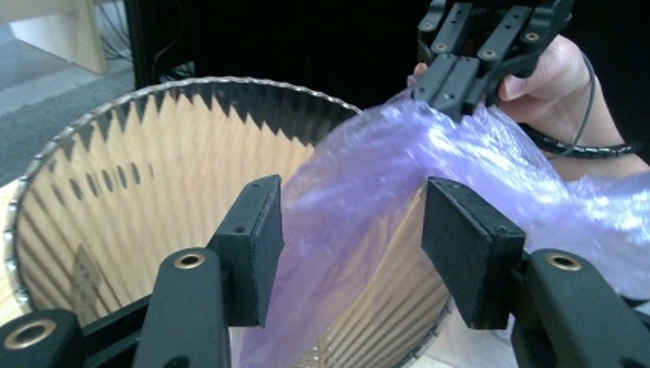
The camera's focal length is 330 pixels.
From where the picture was taken, the spot at pixel (x=103, y=63) is about 1.75 meters away.
From where the picture was taken, the spot at pixel (x=22, y=105) is about 1.46 meters away.
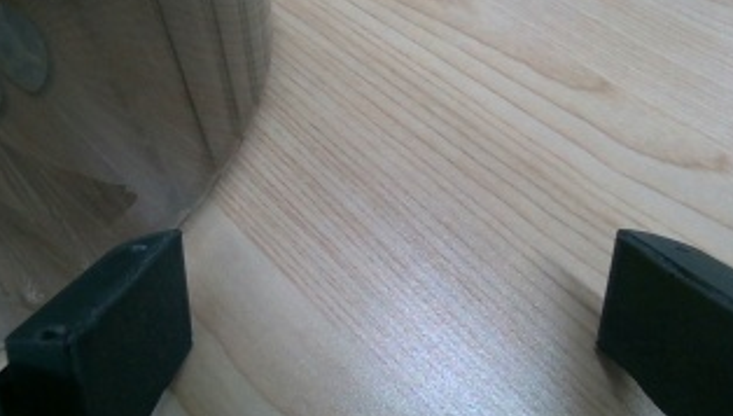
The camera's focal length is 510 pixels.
From where the picture was taken, the bin at (x=36, y=111) is about 0.07 meters away.
From where the picture was taken, the spot at pixel (x=465, y=400) is about 0.09 meters away.
